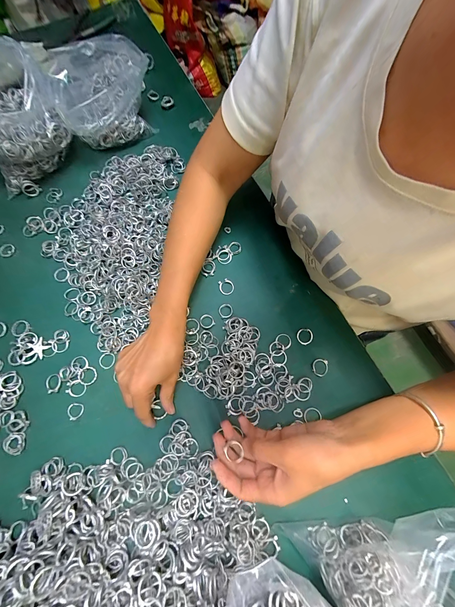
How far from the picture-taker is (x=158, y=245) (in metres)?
0.38

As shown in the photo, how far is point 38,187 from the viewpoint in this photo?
0.43 metres

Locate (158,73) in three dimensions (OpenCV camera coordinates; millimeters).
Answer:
(-156, -522, 563)

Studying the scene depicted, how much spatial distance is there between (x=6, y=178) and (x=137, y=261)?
0.935 feet

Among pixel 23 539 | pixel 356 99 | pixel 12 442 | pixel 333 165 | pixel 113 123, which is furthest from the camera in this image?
pixel 113 123

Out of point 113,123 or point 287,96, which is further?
point 113,123

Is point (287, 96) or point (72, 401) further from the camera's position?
point (72, 401)

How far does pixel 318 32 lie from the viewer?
0.18 meters

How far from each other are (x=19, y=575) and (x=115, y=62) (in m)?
0.77

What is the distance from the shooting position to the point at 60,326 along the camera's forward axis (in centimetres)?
35.7

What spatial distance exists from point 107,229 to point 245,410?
0.33 meters

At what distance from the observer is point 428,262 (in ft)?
0.61

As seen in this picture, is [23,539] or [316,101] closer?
[316,101]

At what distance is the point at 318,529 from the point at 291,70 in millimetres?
457

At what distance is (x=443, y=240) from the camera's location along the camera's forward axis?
175mm

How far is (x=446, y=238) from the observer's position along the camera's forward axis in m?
0.17

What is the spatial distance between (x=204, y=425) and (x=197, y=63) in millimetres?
2001

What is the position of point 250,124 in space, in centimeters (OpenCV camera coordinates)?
(2.4, -18.2, 25.3)

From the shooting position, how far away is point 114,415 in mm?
323

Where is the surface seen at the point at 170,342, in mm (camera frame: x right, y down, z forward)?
(-65, 45, 281)

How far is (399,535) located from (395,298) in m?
0.22

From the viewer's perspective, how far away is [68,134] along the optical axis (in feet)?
1.39

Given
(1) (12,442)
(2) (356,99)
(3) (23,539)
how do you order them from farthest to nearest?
(1) (12,442) > (3) (23,539) > (2) (356,99)
